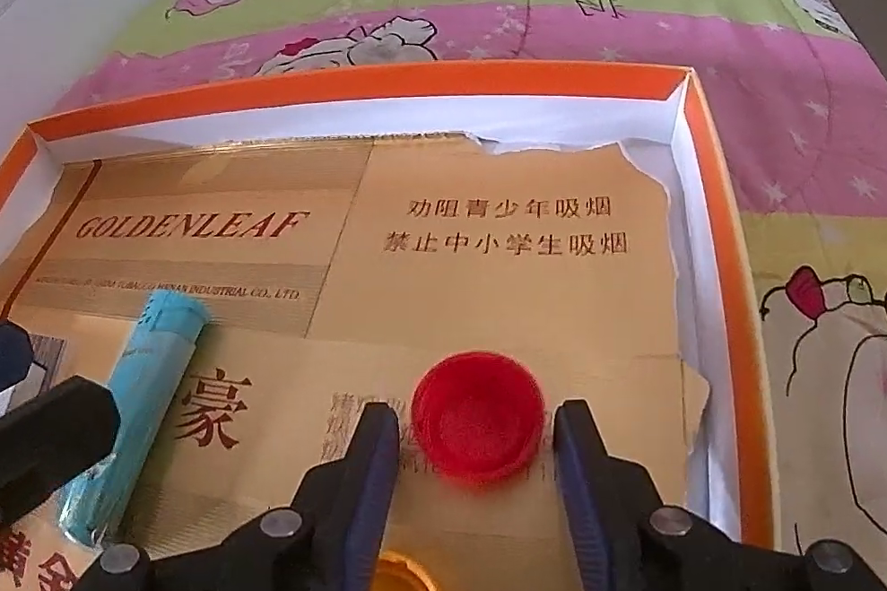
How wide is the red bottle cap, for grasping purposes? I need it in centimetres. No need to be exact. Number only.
3
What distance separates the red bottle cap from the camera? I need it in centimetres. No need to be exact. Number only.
13
